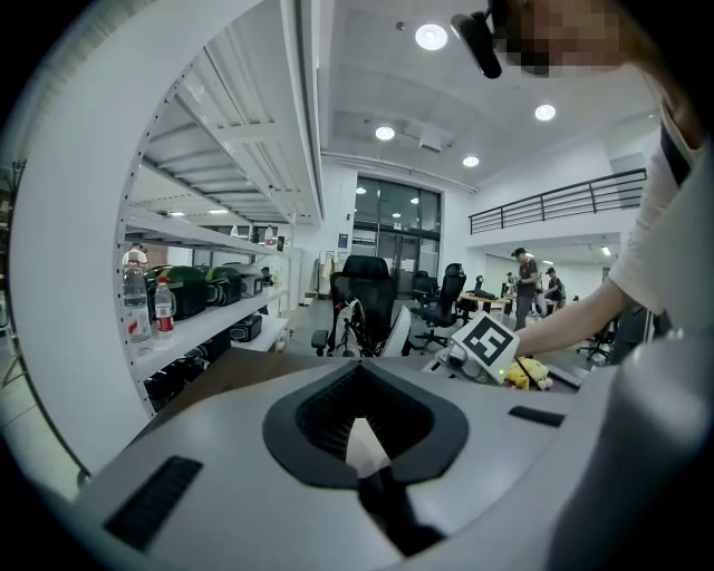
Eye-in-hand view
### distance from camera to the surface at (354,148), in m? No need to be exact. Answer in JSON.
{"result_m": 4.98}

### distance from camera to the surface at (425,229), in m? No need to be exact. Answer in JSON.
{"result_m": 6.12}

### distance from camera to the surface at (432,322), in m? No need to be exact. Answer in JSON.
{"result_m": 2.22}

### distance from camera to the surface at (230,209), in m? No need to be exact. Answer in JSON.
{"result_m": 1.42}

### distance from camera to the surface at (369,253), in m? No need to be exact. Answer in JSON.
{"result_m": 5.85}

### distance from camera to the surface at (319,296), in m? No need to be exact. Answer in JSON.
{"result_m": 5.45}

